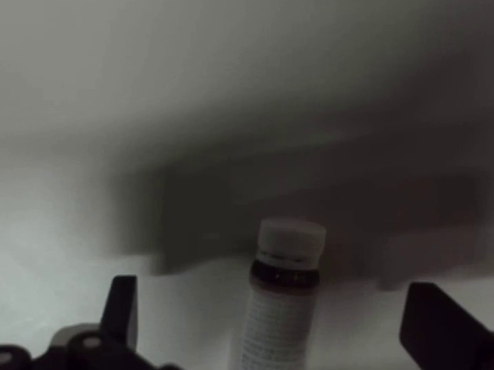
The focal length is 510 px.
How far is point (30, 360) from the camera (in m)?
0.110
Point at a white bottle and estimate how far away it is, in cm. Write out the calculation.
Location: (285, 275)
Opposite edges: (247, 310), (311, 321)
Size in pixels = √((311 - 247)² + (321 - 310)²) = 65 px
True size ≈ 2.3 cm
Distance from the camera = focal length · true size / size in pixels = 510 · 2.3 / 65 = 18.0 cm
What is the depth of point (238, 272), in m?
0.191
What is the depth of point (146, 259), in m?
0.191
